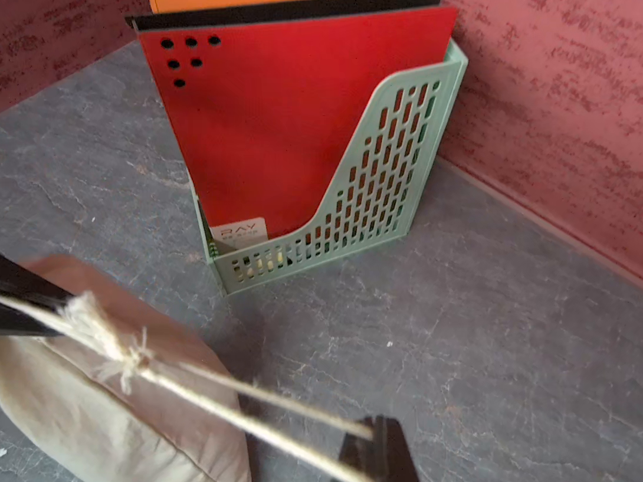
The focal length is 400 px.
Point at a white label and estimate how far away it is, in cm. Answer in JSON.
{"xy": [241, 235], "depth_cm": 45.7}
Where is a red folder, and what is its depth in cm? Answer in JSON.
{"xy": [265, 87], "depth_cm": 31.2}
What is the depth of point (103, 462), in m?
0.238
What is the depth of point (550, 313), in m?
0.532
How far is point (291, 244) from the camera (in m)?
0.463
